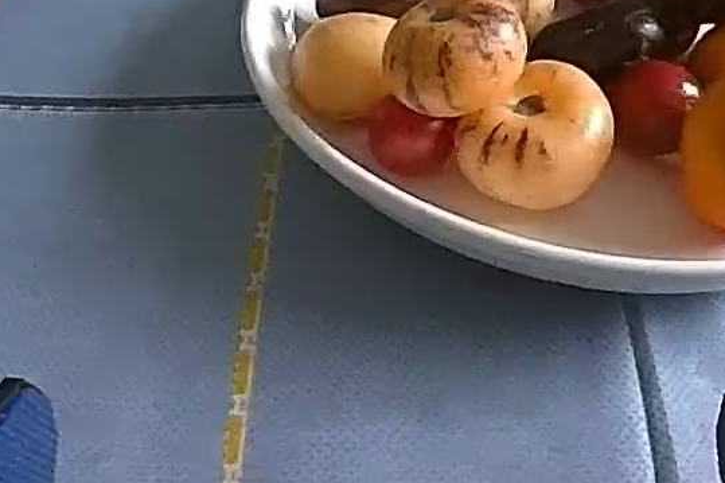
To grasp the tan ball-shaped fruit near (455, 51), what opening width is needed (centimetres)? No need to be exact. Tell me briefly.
Maybe 4 cm.
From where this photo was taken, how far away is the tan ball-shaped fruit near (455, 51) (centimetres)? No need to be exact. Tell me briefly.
That's 21 cm.
